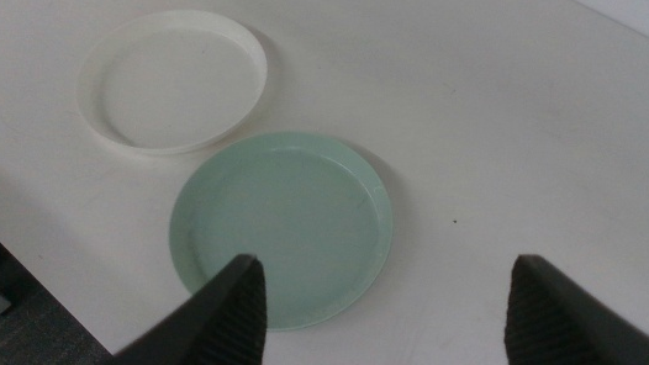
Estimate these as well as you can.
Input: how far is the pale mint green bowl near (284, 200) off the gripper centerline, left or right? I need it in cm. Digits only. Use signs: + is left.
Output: +7.3
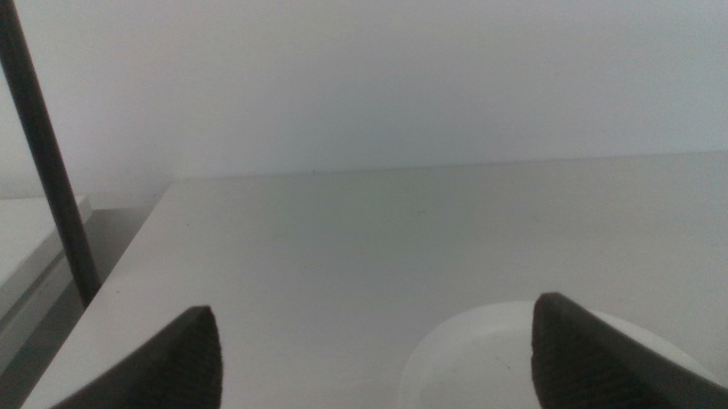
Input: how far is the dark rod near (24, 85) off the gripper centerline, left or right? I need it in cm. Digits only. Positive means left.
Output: +24.1
